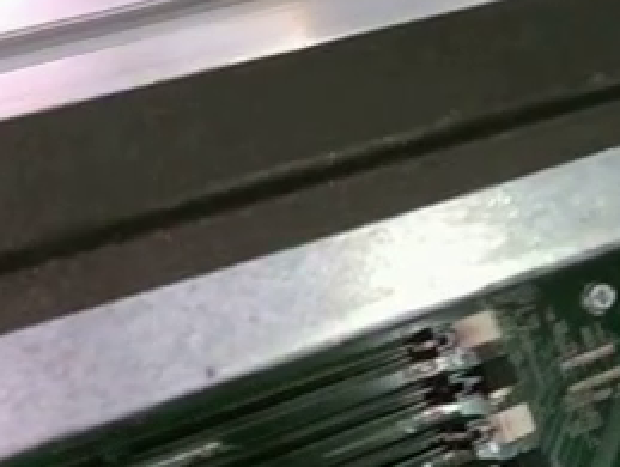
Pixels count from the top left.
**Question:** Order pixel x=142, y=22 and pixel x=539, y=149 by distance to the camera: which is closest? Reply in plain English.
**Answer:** Should be pixel x=539, y=149.

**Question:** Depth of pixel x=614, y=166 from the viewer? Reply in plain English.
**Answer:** Its depth is about 65 mm.

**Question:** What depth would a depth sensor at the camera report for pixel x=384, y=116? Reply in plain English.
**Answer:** It's roughly 60 mm from the lens.

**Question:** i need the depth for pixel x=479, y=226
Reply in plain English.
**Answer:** Estimated at 61 mm.

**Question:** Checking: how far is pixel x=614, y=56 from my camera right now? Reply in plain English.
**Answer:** Looks like 65 mm.

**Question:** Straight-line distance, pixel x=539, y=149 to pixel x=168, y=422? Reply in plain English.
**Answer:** I'd say 148 mm.

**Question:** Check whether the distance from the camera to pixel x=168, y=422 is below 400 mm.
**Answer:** Yes.

